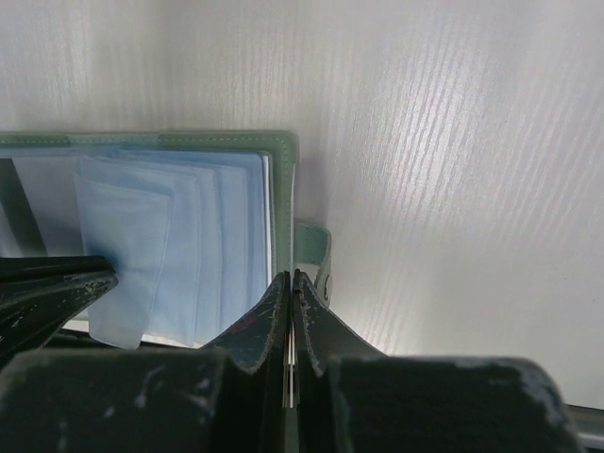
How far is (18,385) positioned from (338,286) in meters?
0.159

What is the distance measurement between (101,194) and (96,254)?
32mm

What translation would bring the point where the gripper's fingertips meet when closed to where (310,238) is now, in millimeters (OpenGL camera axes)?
(7, 16, -22)

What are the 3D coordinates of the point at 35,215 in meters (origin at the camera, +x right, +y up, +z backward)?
(-0.128, 0.007, -0.176)

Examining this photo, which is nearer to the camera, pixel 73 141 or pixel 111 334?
pixel 73 141

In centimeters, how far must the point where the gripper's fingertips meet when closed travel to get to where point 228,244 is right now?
3.8

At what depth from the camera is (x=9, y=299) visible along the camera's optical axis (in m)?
0.136

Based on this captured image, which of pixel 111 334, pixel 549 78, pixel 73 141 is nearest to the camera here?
pixel 549 78

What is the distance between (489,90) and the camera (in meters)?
0.143

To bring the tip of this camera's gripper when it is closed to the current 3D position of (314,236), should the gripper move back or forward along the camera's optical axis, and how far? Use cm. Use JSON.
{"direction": "forward", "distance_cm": 2.2}

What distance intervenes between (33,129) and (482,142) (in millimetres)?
197

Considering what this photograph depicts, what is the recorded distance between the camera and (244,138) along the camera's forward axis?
0.157m

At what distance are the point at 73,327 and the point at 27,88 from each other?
0.430ft

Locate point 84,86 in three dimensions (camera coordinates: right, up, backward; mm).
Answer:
(-93, 61, -156)

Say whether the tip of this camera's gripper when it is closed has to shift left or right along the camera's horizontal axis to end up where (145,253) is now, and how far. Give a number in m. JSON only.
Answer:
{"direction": "left", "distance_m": 0.070}

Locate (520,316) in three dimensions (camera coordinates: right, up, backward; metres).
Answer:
(0.109, -0.043, -0.182)

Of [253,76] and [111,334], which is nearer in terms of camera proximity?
[253,76]

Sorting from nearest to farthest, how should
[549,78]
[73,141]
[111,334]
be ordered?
[549,78] < [73,141] < [111,334]

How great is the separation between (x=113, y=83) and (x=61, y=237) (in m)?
0.080

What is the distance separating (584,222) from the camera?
0.526 ft

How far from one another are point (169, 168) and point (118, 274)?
0.210 feet

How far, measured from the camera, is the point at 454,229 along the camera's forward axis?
167 millimetres

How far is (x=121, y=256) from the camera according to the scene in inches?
6.96

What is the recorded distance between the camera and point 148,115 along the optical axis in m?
0.158

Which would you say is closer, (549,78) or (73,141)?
(549,78)

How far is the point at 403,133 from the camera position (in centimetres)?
15.2

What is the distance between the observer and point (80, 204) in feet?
0.554
